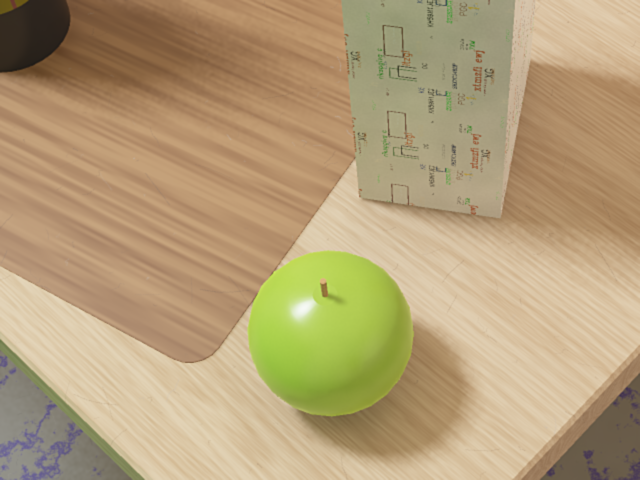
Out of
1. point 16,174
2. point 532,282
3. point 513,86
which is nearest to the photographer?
point 513,86

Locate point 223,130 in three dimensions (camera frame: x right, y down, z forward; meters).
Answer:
(-0.045, -0.051, 0.632)

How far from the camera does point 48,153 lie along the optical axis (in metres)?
0.632

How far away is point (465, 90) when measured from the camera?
0.524m

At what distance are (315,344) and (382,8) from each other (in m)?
0.126

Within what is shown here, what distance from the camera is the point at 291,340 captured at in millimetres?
509

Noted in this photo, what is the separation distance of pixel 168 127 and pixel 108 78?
44mm

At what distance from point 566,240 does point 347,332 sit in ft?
0.428

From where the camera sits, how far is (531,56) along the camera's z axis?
0.643 metres

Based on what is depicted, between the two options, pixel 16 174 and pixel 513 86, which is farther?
pixel 16 174

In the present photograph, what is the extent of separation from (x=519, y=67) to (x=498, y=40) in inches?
2.71

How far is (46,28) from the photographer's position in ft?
2.139

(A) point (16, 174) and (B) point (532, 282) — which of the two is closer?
(B) point (532, 282)

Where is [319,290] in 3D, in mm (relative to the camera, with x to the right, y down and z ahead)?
(0, 19, 513)

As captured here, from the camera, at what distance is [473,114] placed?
21.09 inches

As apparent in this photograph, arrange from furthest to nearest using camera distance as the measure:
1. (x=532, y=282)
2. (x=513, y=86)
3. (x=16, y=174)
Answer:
1. (x=16, y=174)
2. (x=532, y=282)
3. (x=513, y=86)

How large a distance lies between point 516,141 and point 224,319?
15.7 centimetres

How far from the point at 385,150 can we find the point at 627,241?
0.370ft

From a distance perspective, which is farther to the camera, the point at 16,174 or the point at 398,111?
the point at 16,174

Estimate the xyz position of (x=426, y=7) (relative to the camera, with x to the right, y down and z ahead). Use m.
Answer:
(0.038, -0.084, 0.489)

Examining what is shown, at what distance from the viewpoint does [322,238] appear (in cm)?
59.7

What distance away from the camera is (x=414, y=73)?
0.522 m

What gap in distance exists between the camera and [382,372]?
0.515 m
